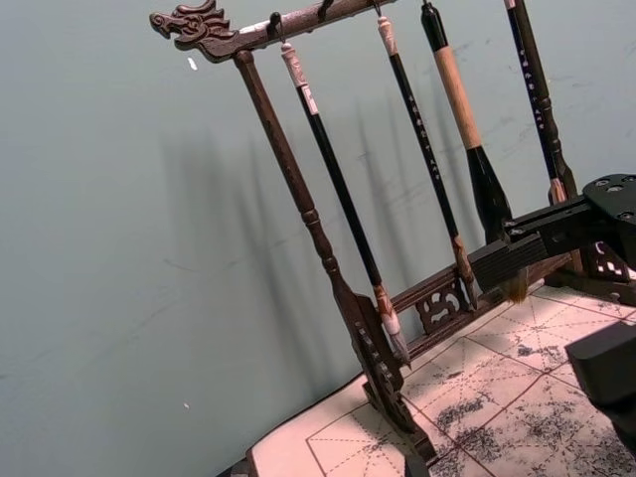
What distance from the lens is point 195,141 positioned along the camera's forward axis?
1.649 feet

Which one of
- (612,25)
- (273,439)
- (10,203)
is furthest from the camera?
(612,25)

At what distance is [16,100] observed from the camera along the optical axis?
435mm

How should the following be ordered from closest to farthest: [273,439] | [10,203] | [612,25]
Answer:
1. [10,203]
2. [273,439]
3. [612,25]

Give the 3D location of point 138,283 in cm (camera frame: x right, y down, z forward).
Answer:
(-22.8, 6.4, 49.2)

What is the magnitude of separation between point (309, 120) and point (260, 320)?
29.5cm

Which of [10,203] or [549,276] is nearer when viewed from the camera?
[10,203]

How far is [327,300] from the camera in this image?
58.1 centimetres

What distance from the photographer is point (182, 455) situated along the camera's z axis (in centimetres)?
52.5

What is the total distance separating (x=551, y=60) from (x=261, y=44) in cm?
55.8

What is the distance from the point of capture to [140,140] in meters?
0.481

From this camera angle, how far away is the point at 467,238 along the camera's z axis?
2.137 ft

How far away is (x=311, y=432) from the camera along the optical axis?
0.522 meters

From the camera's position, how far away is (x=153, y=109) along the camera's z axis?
19.02 inches

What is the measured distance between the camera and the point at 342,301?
1.293 feet

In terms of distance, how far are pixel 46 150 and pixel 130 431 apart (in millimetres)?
363

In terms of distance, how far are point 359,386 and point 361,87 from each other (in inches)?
16.89

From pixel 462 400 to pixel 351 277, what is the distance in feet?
0.710

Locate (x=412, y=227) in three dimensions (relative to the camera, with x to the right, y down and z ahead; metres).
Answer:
(0.145, -0.009, 0.609)

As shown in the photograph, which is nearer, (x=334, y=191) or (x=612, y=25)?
(x=334, y=191)

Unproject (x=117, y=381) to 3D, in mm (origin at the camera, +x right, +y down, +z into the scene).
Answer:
(-255, 188, 491)

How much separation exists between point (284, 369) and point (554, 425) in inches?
13.30

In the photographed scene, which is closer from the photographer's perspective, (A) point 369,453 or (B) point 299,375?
(A) point 369,453
